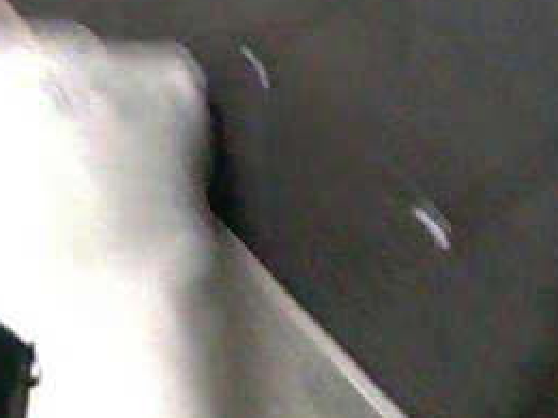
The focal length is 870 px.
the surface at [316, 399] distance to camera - 0.707 meters
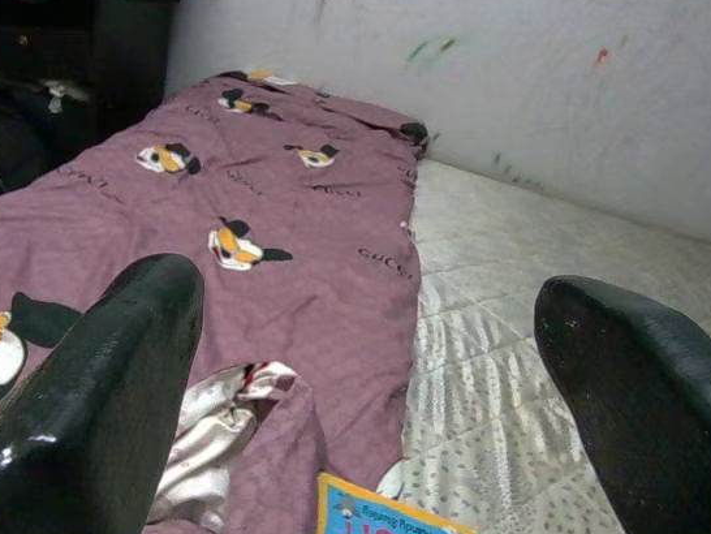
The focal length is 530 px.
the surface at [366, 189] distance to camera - 1.100 meters
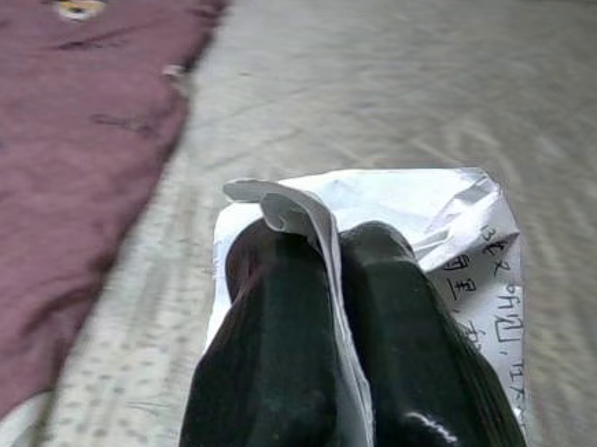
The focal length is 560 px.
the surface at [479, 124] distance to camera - 0.833 meters
